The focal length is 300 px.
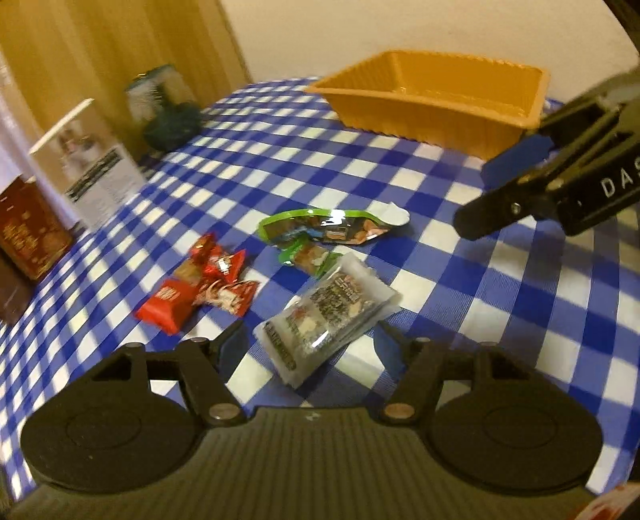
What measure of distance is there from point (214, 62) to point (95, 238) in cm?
49.2

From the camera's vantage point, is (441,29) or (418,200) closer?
(418,200)

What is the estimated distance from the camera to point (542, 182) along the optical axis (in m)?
0.088

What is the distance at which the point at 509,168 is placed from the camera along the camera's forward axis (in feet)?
0.462

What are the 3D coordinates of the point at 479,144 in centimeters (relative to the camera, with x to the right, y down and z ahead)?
(15.8, -10.2, 23.5)

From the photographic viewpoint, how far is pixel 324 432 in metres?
0.054

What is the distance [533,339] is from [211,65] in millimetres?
764

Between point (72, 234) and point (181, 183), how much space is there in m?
0.248

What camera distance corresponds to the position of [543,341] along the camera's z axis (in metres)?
0.132

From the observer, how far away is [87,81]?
1.237ft

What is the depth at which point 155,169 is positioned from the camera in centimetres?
47.1

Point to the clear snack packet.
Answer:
(328, 316)

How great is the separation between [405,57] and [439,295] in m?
0.393

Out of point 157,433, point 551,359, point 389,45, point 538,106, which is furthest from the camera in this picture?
point 389,45

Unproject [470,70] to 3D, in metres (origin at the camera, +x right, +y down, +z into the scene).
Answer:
(0.225, -0.257, 0.319)

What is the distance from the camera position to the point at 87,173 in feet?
1.164

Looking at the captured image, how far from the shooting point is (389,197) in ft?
0.822

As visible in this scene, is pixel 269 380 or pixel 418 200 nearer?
pixel 269 380
